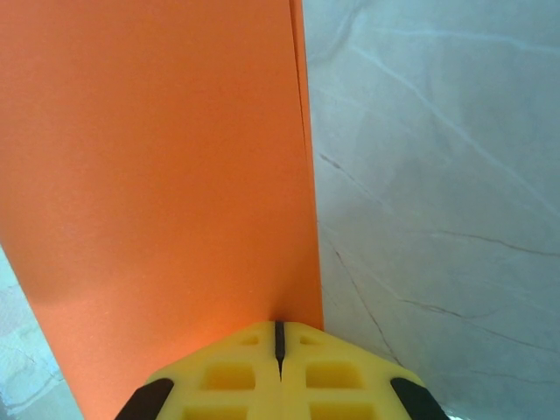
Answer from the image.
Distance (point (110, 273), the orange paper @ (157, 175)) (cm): 3.9
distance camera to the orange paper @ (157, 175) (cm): 8.4
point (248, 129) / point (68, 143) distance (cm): 5.2
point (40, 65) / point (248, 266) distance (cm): 7.1
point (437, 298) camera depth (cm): 6.7
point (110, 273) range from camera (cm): 10.2
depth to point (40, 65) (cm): 8.3
